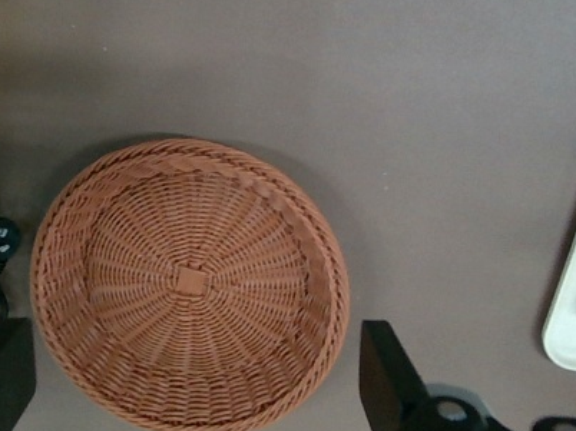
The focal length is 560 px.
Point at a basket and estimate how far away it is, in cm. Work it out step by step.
Location: (189, 275)
Edge pixels: (32, 287), (347, 287)
Size in the image = 347 - 32 = 315 px
True size: about 28.8 cm
Distance = focal length * true size / size in the image = 560 * 28.8 / 315 = 51.2 cm
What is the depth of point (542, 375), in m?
0.546
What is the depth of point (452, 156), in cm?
50.9
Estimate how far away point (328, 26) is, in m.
0.495
